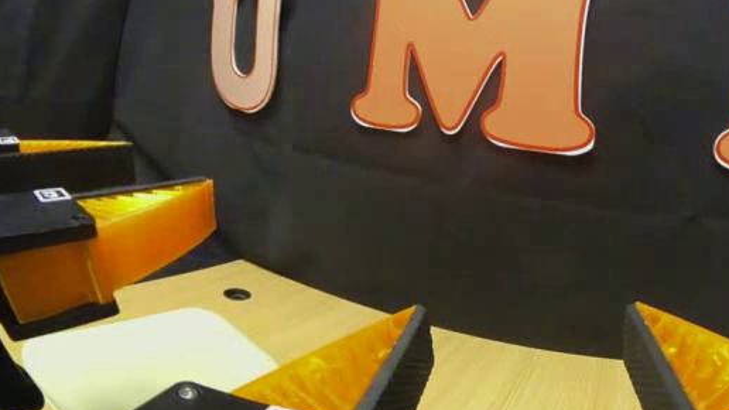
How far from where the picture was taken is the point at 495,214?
0.596 meters

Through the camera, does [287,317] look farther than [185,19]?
No

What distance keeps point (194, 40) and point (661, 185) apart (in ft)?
3.019

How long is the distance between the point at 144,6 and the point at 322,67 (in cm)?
71.5

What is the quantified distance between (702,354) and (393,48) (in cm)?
58.6

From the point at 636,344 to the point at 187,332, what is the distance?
71.5 centimetres

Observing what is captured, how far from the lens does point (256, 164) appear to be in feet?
2.775

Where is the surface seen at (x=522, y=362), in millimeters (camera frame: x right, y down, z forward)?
(215, 285, 637)

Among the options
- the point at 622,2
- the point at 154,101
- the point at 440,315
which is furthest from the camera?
the point at 154,101

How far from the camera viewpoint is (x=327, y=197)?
76.4 centimetres

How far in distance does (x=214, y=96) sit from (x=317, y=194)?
1.079ft

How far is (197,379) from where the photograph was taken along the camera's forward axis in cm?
57.3

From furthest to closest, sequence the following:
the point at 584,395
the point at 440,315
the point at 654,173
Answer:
the point at 440,315, the point at 584,395, the point at 654,173

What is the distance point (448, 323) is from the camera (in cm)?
72.3

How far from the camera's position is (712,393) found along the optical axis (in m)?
0.077

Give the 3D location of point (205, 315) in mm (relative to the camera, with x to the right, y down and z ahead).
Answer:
(-294, 228, 749)

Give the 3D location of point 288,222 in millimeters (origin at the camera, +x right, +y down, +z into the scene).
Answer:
(-143, 41, 844)

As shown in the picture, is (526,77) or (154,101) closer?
(526,77)

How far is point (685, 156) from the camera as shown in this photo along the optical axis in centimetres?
42.6

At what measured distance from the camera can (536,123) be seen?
515mm

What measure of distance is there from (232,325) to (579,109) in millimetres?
657

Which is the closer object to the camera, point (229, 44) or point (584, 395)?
point (584, 395)

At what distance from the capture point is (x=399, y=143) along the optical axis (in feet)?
2.112
